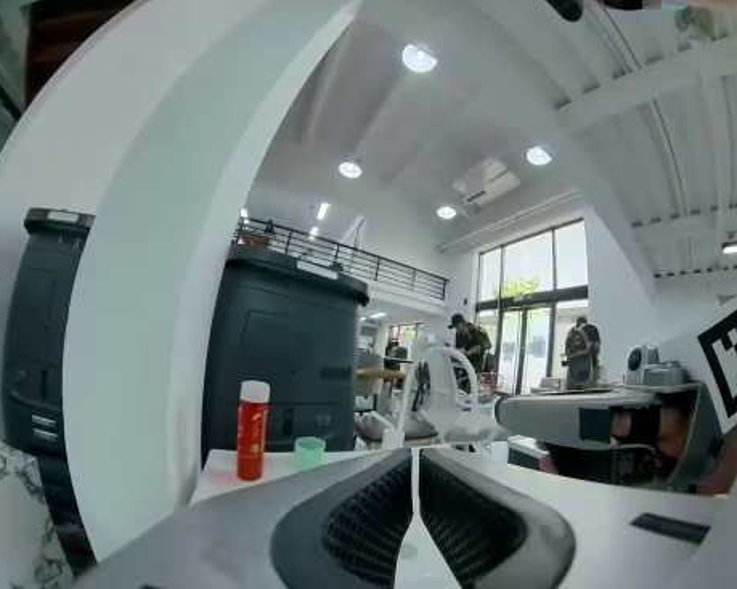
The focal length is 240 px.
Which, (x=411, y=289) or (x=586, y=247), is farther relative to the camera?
(x=411, y=289)

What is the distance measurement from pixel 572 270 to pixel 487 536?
6009 millimetres

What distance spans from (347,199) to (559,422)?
271.89 inches

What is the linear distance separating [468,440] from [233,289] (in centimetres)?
120.4

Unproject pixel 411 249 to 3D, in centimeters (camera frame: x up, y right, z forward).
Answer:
(139.6, 129.8, 735.6)

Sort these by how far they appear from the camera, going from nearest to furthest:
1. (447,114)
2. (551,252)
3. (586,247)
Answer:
(586,247) < (447,114) < (551,252)

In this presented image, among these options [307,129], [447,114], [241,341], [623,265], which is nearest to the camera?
[241,341]

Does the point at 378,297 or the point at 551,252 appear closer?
the point at 551,252

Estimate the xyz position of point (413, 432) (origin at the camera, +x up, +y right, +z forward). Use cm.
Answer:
(-70.0, 21.4, 108.9)

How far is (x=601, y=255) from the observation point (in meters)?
3.349

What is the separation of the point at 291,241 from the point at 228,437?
20.620 feet

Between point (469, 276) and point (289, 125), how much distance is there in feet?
20.811

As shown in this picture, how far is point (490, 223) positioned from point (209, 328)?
6718mm

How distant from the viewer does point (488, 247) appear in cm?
661.1

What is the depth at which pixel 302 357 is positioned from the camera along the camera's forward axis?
0.715 m

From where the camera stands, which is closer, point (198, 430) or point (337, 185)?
point (198, 430)

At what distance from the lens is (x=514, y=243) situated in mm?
5934

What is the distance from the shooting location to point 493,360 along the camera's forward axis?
18.593ft

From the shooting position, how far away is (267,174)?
5.779 metres

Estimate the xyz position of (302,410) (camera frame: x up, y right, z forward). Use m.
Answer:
(-0.345, -0.209, 0.686)

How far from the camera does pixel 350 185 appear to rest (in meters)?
6.373

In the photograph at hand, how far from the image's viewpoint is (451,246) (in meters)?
7.370

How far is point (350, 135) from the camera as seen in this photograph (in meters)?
5.374
